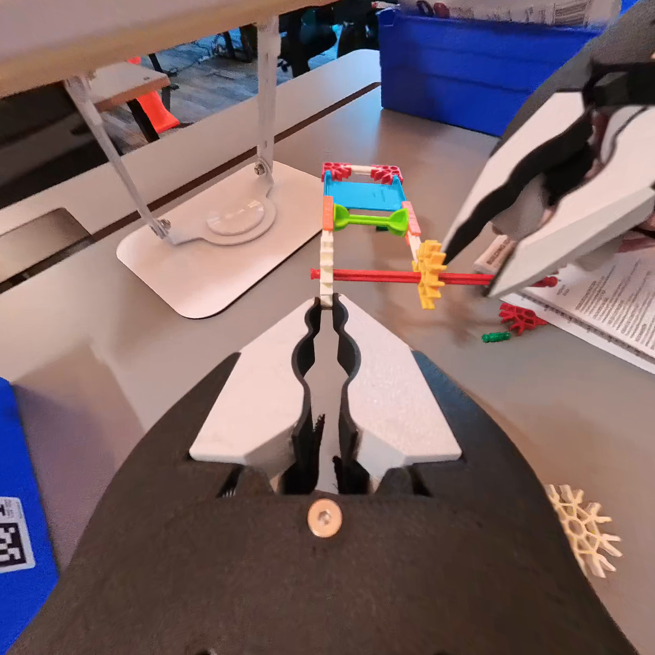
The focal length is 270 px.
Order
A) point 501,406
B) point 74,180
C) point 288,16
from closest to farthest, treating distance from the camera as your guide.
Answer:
1. point 501,406
2. point 74,180
3. point 288,16

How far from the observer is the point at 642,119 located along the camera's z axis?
112mm

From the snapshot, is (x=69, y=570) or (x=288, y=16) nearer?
(x=69, y=570)

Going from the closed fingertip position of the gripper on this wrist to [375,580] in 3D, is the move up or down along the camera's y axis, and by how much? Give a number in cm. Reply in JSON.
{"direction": "down", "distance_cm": 5.4}

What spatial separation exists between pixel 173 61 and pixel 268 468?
17.863 ft

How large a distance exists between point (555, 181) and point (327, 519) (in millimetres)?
208

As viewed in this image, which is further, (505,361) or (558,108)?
(505,361)

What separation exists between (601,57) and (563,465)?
0.210 m

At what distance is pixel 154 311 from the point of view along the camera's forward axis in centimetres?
24.4

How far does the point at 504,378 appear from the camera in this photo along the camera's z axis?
188 mm

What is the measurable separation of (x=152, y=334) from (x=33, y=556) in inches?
5.65

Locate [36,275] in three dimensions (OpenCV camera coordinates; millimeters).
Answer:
(-299, -53, 282)

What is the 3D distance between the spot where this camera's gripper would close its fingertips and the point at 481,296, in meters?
0.147

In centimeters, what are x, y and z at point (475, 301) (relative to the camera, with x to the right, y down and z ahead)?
(12.0, -2.2, 22.4)

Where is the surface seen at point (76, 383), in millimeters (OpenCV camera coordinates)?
(-192, 43, 210)

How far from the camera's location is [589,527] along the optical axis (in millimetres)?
140

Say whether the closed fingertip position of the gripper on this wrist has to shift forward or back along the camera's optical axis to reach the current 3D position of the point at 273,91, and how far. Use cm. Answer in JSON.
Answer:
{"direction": "forward", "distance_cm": 9.5}

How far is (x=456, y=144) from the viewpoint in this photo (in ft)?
1.185

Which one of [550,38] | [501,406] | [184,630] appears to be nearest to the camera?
[184,630]

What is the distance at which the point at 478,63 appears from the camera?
322mm

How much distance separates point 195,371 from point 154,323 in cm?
6.8

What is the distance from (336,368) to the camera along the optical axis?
20.1cm

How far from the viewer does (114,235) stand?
1.015 feet

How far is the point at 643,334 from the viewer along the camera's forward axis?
0.181 metres

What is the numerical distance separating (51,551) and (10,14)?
253 mm

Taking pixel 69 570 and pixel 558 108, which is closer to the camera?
pixel 69 570

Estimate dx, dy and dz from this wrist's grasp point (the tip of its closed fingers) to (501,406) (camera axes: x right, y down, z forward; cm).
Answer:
(11.2, 6.6, 2.6)
